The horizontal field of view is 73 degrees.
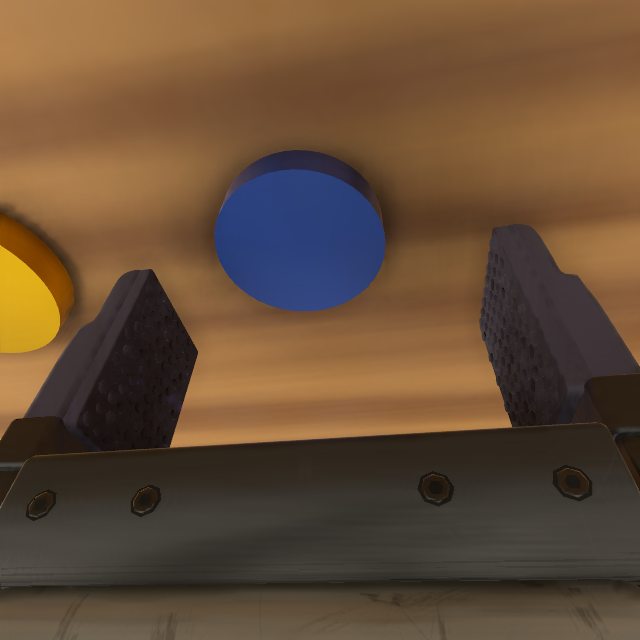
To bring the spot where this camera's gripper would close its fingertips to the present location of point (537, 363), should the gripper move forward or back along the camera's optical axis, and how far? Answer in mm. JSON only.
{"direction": "back", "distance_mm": 45}

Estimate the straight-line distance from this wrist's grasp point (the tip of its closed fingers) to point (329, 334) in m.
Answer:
0.05

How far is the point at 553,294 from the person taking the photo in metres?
0.09

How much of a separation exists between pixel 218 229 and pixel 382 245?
4.9 cm

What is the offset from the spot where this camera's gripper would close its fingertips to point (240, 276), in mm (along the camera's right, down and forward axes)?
(-27, -8, 8)

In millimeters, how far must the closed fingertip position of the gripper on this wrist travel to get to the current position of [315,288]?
12

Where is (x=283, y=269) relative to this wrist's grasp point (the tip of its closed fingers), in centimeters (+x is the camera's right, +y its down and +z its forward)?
(-1.3, -1.0, 0.6)

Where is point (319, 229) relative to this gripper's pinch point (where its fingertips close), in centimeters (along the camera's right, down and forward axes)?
(-0.1, -2.0, -0.5)

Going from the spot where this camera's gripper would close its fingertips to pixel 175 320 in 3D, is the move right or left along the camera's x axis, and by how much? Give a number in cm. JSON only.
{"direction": "left", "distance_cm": 4.7}

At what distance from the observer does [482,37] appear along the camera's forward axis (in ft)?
0.33

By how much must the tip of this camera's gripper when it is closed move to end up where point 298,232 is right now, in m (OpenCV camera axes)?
(-0.008, -0.019, -0.004)

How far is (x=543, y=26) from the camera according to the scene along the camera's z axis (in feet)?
0.33

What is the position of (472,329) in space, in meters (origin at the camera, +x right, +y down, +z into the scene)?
(0.061, 0.004, 0.171)

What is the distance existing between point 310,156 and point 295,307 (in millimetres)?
51

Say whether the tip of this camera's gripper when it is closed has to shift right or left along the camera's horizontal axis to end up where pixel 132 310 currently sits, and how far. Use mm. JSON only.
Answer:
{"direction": "left", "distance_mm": 50}

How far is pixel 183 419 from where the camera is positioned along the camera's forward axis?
225 millimetres

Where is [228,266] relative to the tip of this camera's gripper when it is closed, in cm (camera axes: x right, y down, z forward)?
(-3.0, -1.0, 0.6)

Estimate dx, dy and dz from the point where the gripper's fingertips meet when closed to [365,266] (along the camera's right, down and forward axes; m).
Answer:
(0.013, -0.010, 0.004)

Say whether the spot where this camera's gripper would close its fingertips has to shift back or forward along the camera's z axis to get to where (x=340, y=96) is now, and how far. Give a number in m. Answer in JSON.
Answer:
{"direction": "back", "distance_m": 0.020}

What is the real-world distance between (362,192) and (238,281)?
50mm
